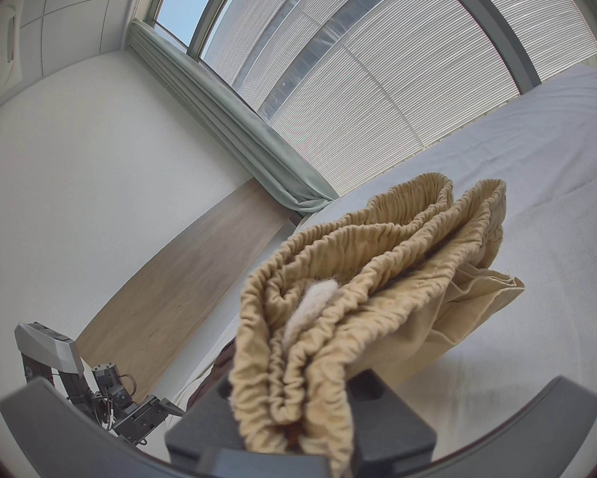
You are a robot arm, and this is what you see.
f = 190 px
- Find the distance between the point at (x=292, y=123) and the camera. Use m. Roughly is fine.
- 1.08m
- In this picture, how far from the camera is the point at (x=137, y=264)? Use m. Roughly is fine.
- 0.73m
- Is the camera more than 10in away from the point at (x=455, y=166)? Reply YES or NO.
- YES
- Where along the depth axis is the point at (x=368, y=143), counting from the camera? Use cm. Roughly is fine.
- 98cm
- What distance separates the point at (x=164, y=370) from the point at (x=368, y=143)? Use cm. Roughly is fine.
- 156cm
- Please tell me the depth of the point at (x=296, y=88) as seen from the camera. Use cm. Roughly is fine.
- 93cm
